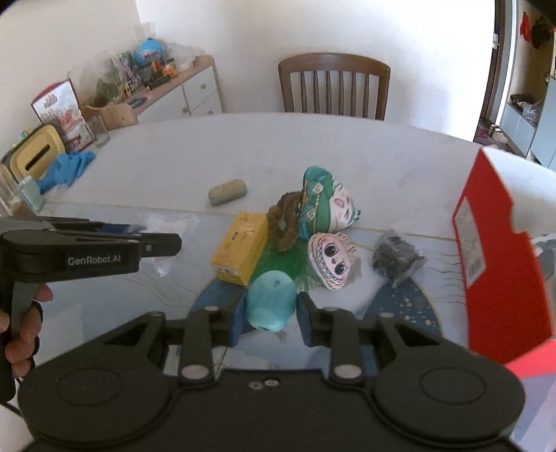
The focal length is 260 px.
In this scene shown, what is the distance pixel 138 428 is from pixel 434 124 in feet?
4.236

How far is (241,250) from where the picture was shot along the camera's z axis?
23.1cm

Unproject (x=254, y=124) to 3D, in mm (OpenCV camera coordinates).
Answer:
(-33, -209, 450)

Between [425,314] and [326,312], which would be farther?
[425,314]

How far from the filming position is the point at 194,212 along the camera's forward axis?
0.316 metres

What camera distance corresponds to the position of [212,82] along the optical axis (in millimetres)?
966

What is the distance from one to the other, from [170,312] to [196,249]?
77 millimetres

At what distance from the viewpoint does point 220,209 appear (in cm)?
31.2

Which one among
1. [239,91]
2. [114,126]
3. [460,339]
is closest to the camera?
[460,339]

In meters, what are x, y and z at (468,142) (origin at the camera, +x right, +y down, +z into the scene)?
(0.381, -0.184, 0.371)

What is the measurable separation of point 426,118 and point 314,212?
1.060 meters

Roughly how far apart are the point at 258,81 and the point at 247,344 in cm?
109.7

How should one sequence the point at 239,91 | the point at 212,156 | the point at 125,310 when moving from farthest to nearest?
1. the point at 239,91
2. the point at 212,156
3. the point at 125,310

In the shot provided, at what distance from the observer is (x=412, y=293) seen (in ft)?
0.694

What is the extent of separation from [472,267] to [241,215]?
238 millimetres

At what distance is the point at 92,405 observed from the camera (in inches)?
1.42

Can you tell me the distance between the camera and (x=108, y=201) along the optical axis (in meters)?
0.364

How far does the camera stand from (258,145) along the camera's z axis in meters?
0.399

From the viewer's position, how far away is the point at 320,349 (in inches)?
7.57

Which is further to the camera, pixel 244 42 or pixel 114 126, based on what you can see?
pixel 244 42

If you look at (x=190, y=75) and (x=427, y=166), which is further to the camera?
(x=190, y=75)

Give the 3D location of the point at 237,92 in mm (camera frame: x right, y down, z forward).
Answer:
(-161, -659, 1046)

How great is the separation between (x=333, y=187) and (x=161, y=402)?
0.782 feet
